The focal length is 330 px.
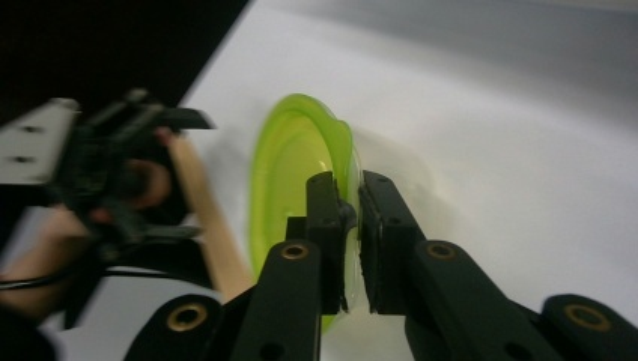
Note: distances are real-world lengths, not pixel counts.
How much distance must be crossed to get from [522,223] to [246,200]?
0.215 meters

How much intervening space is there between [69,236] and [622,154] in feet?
1.478

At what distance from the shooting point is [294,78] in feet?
1.039

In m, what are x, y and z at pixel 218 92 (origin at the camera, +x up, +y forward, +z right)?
(0.112, 0.418, -0.127)

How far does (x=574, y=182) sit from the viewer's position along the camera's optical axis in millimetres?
140

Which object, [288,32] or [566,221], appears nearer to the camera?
[566,221]

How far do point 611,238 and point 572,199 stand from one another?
2.0 centimetres

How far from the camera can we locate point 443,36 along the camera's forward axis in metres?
0.216

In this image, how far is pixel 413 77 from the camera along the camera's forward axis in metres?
0.221

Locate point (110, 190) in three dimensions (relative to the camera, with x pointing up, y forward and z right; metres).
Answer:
(-0.008, 0.271, -0.173)

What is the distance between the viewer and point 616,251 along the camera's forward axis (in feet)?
0.407

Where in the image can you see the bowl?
(291, 173)

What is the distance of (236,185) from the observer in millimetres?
313

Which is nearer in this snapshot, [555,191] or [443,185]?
[555,191]

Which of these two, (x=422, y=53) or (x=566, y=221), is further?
(x=422, y=53)

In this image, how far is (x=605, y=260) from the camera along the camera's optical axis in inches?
4.92

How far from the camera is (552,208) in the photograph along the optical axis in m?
0.142

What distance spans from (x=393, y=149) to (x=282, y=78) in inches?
6.64
